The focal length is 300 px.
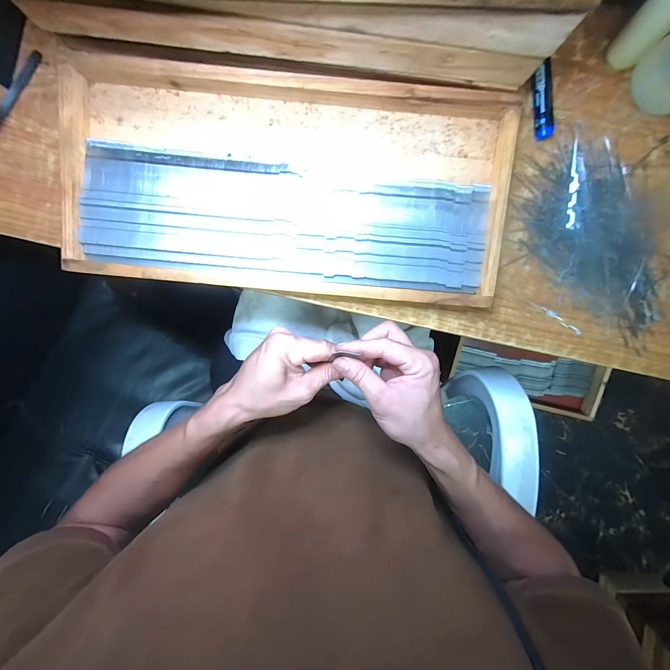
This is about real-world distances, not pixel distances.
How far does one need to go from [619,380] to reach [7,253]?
1790mm

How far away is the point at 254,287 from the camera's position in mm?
304

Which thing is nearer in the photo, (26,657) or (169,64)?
(26,657)

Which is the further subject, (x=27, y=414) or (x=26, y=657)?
(x=27, y=414)

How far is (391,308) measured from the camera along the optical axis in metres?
0.325

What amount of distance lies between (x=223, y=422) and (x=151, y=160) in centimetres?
27.1

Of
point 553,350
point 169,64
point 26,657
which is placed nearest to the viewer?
point 26,657

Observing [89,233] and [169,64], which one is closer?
[169,64]

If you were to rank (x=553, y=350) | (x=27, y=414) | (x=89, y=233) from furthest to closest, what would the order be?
(x=27, y=414), (x=553, y=350), (x=89, y=233)

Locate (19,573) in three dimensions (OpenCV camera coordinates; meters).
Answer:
(-0.239, 0.181, 0.227)

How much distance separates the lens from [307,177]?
303 mm

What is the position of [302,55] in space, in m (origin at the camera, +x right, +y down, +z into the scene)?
(-0.028, -0.246, 0.264)

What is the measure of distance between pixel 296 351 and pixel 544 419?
1.175 m

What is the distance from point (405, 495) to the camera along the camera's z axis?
11.24 inches

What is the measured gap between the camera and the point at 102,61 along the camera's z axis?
0.906 ft

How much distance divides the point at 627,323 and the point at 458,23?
332 mm

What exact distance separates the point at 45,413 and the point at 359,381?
1072 mm

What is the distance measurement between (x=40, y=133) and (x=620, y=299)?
632 mm

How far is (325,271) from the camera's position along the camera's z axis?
31.0 centimetres

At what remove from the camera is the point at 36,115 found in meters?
0.303

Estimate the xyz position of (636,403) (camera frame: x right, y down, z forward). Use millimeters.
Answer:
(1095, 250, 1086)

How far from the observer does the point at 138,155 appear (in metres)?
0.298

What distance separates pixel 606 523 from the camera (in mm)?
1160
